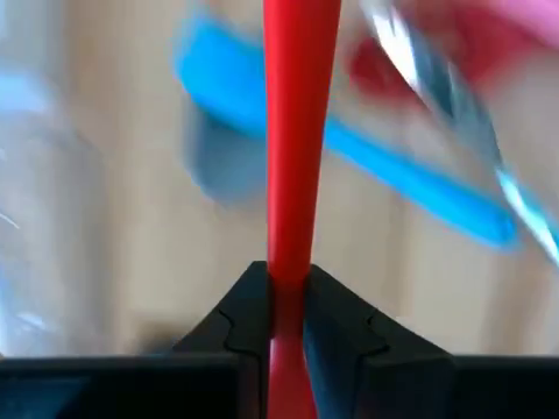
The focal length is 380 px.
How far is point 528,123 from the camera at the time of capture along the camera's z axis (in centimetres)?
21.3

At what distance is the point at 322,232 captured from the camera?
23.3 cm

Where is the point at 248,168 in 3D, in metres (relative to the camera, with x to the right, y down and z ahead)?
(-0.018, -0.023, 0.211)

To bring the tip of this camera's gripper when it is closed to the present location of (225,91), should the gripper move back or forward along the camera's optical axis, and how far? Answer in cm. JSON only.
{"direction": "forward", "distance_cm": 8.6}

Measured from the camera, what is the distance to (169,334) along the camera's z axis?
254 millimetres

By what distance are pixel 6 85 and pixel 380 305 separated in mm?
283

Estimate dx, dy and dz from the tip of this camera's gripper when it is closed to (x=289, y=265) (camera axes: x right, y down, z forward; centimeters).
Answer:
(0.1, -0.7, -2.0)

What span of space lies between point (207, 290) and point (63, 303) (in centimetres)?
11.0

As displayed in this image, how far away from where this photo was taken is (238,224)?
23.8 cm

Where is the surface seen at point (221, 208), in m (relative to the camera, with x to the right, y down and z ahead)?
(-0.037, 0.000, 0.238)

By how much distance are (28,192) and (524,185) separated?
12.32 inches

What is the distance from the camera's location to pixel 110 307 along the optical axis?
0.256m

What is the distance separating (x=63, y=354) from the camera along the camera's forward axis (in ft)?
0.871

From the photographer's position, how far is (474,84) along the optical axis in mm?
201

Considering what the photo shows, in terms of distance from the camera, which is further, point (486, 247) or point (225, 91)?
point (486, 247)

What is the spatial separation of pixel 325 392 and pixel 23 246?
10.42 inches

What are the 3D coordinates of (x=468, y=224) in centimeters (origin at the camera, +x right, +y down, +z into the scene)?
(10.2, 0.8, 21.1)

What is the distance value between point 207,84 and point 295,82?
0.136m

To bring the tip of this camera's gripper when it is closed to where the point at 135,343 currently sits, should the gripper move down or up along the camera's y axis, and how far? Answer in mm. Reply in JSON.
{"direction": "down", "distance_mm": 75}

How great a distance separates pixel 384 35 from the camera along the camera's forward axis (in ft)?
0.655

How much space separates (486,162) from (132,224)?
21.6 cm

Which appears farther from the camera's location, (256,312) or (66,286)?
(66,286)

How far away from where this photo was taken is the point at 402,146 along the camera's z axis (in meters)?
0.221

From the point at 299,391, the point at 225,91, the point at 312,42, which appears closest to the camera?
the point at 312,42

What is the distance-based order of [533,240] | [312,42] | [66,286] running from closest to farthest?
[312,42]
[533,240]
[66,286]

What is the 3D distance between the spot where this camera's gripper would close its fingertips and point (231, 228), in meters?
0.134

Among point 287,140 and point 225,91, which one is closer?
point 287,140
